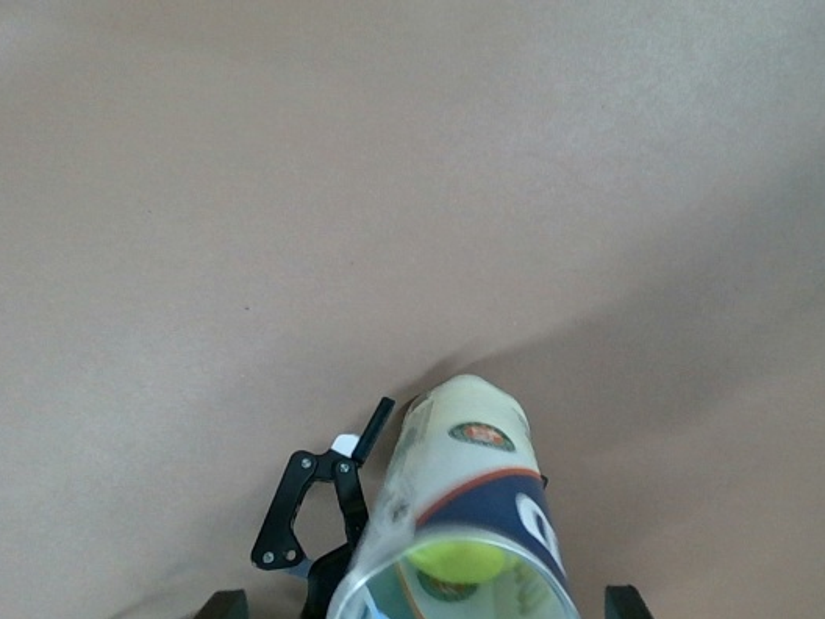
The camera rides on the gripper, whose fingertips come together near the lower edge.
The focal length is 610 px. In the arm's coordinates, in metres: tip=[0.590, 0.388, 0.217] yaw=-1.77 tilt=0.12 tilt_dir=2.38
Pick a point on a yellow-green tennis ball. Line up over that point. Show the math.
Yellow-green tennis ball: at (461, 561)
Spot straight below the gripper: (436, 555)
Gap right in the picture ≈ 0.005 m
Gap up in the picture ≈ -0.026 m
Picture right, in the arm's axes = (cos(yaw), sin(yaw)) = (cos(-1.77), sin(-1.77)) = (-0.198, -0.980)
Picture up, in the arm's axes = (-sin(yaw), cos(yaw)) = (0.980, -0.198)
Move = gap right * picture right + gap up * picture up = 0.005 * (-0.198, -0.980) + (-0.026) * (0.980, -0.198) = (-0.026, 0.000) m
New position = tip + move = (0.590, 0.388) + (-0.026, 0.000) = (0.564, 0.388) m
Distance to move = sqrt((-0.026)^2 + 0.000^2) = 0.026 m
Lined up already (within 0.02 m)? 0.026 >= 0.02, so no
